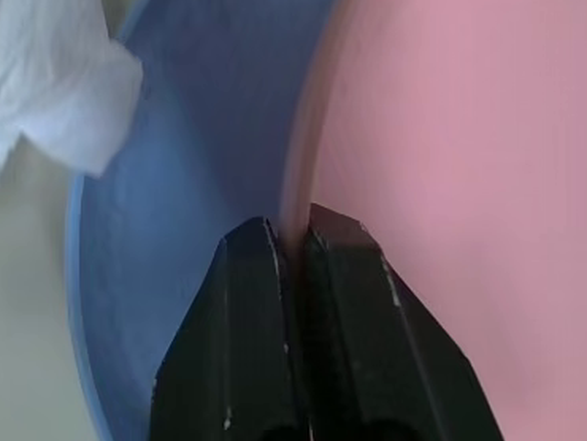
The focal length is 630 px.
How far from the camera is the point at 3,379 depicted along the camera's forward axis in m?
0.13

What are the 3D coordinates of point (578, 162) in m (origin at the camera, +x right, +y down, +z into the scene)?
(0.063, -0.013, 0.147)

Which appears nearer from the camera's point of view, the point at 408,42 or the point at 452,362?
the point at 452,362

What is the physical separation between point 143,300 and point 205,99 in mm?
52

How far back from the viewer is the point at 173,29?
0.492 feet

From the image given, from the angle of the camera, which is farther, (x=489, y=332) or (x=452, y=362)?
(x=489, y=332)

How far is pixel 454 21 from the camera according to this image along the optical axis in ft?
0.42

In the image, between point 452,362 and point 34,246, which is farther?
point 34,246

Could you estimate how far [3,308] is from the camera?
133 millimetres

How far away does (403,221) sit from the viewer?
4.75 inches

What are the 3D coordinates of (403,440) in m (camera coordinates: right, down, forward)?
(0.010, 0.021, 0.063)

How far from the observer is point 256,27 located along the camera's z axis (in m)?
0.16

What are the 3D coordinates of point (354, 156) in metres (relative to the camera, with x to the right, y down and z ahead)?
(0.011, -0.011, 0.113)

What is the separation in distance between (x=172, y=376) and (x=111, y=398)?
0.09 m

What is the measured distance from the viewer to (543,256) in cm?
14.1

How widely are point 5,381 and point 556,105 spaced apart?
136 mm

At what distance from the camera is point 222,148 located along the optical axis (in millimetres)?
160

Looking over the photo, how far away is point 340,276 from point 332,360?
0.01 metres

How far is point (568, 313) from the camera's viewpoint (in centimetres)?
14.7

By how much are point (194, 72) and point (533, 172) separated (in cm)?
8.1

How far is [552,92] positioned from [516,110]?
0.01m
